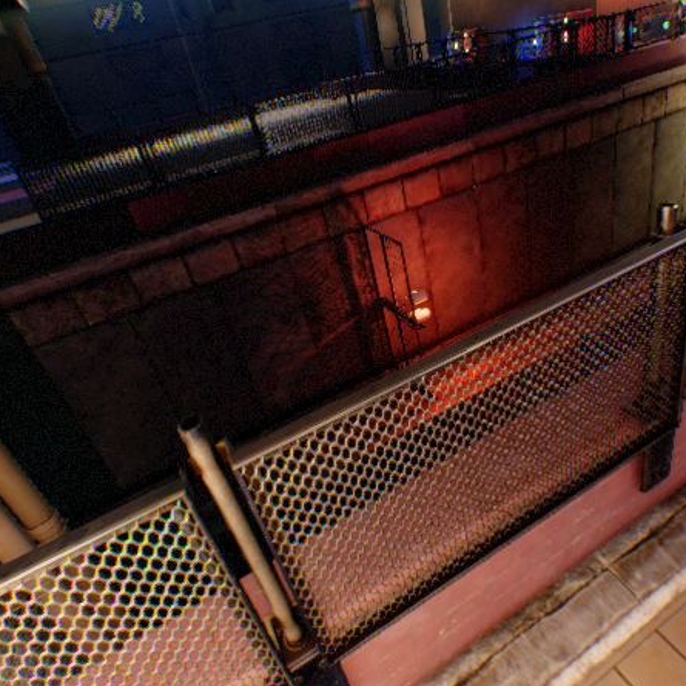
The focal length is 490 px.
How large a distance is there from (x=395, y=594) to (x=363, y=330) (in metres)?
12.7

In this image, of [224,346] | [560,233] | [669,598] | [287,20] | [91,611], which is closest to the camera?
[669,598]

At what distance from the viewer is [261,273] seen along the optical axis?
12.8 m

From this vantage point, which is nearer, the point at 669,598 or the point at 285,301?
the point at 669,598

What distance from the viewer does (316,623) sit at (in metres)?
2.05

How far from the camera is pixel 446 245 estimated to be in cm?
1472

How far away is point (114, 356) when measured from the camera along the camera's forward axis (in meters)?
12.2

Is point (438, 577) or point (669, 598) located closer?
point (438, 577)

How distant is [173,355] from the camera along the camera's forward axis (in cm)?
1278

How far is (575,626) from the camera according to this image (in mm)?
2972

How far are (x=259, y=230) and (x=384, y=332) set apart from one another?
199 inches

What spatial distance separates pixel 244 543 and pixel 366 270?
12.4 metres

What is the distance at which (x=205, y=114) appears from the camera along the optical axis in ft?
99.9

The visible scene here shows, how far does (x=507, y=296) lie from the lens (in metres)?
16.6

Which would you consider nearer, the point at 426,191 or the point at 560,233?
the point at 426,191

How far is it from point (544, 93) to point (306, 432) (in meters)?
16.0

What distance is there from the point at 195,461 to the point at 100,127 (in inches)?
1707

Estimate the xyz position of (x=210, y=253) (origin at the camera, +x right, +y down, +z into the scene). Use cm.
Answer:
(-312, -219, 1201)

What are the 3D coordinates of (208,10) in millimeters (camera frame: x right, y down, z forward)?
(-10621, -26761, 38703)

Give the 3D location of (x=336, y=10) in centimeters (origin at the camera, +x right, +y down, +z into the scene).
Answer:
(-45, -2838, 4012)

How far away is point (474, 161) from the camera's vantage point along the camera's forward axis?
13798mm

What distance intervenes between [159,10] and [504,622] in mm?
44336

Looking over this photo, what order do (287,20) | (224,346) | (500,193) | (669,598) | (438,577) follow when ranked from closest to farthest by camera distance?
(438,577), (669,598), (224,346), (500,193), (287,20)
